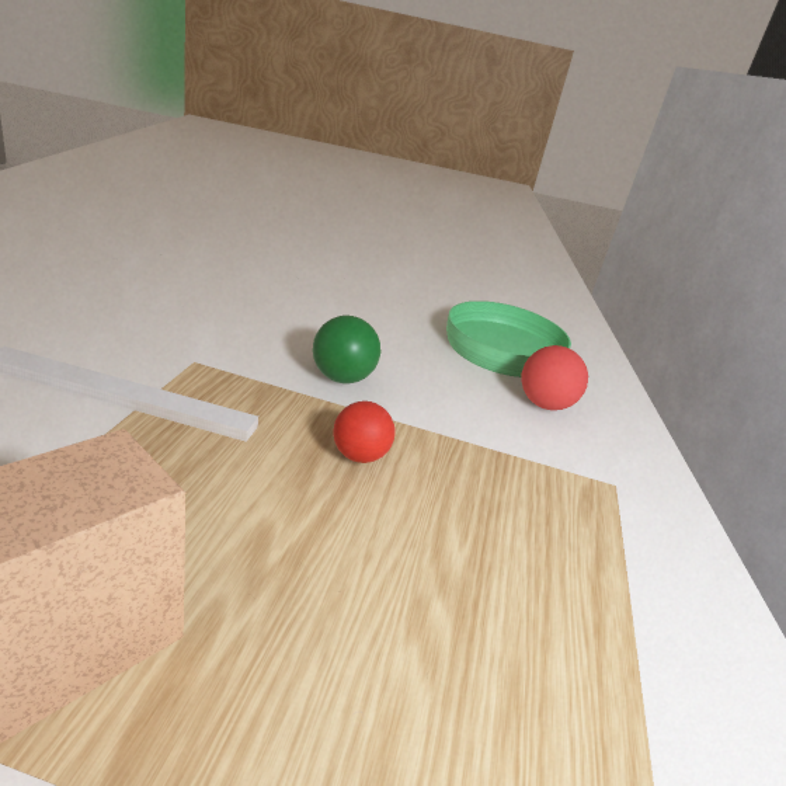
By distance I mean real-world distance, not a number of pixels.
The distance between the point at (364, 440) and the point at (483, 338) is 0.278 m.
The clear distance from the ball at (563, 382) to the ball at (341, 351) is 0.127 m.
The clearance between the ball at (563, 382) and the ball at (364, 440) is 0.151 m.
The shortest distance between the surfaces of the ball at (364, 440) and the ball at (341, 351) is 0.059 m.
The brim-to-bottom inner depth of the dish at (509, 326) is 0.021 m.
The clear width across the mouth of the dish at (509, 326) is 0.123 m.
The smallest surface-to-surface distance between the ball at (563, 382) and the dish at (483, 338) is 0.014 m.
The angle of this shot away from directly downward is 60°.
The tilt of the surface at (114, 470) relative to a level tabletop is 0°.
